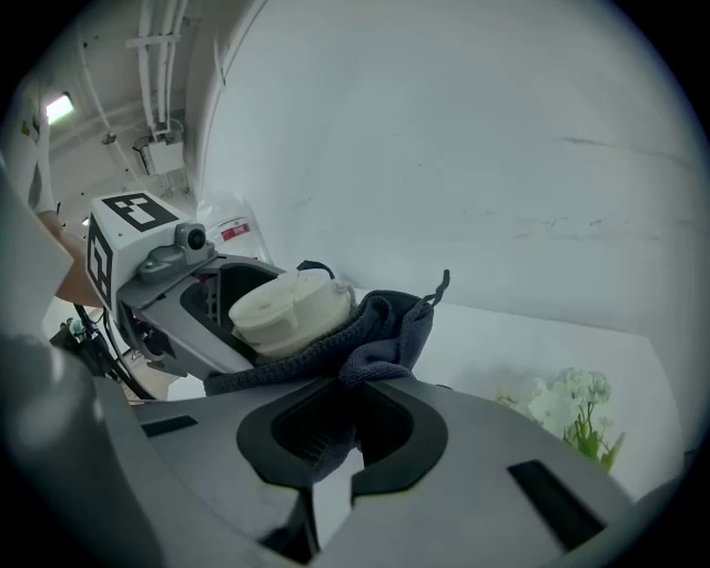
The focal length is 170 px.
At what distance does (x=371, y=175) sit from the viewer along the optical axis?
0.364m

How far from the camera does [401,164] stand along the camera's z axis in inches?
12.13

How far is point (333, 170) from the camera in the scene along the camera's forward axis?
421 mm

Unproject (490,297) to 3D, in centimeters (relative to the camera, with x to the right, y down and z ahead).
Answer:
(29.4, 3.1, 30.4)

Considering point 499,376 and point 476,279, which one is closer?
point 499,376

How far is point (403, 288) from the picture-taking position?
0.452m

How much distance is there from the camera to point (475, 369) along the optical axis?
8.82 inches

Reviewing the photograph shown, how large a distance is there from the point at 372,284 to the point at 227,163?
1389mm

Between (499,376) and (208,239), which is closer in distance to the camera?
(499,376)

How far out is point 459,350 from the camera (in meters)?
0.263

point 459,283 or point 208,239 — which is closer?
point 459,283

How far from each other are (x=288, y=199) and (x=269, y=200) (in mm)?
204

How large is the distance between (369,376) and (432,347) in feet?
0.842

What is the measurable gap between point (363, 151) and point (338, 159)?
8.3 centimetres

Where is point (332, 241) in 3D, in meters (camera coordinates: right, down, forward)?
(-0.076, -0.143, 0.558)

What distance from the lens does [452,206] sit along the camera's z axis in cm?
28.7

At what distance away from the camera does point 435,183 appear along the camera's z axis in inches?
11.27

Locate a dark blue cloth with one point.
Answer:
(355,333)
